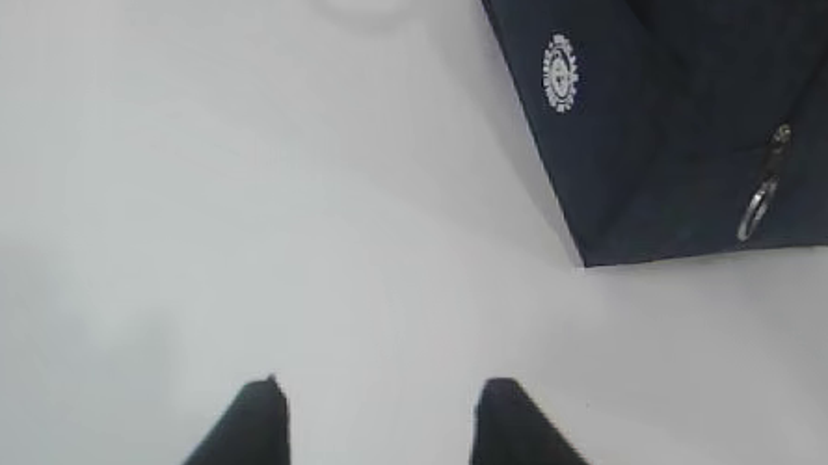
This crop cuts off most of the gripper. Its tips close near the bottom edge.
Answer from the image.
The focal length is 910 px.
what's the forward distance to the small white round logo from the fingertips along the gripper's axis
Measure in mm. Digits only.
315
How far is the small white round logo laterally from where the fingertips are in mm?
right 88
